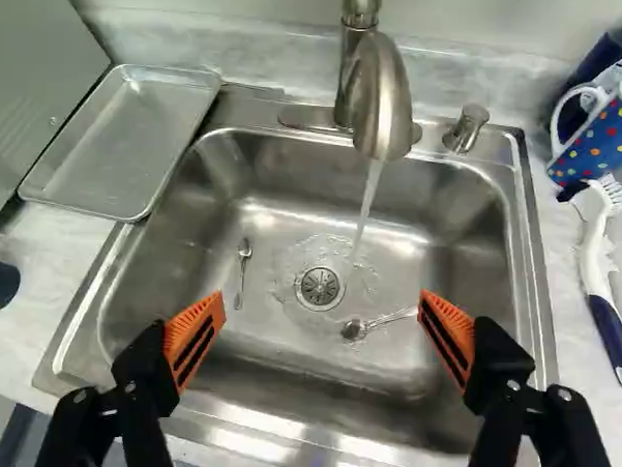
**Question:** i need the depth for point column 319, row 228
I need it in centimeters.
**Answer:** approximately 58.8 cm

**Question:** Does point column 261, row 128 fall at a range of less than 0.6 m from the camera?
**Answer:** yes

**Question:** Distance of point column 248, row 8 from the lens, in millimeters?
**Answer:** approximately 421 mm

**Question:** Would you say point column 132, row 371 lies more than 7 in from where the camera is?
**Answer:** no

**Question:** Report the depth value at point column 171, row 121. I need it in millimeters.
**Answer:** approximately 471 mm

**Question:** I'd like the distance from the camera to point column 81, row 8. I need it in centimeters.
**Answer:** approximately 46.7 cm

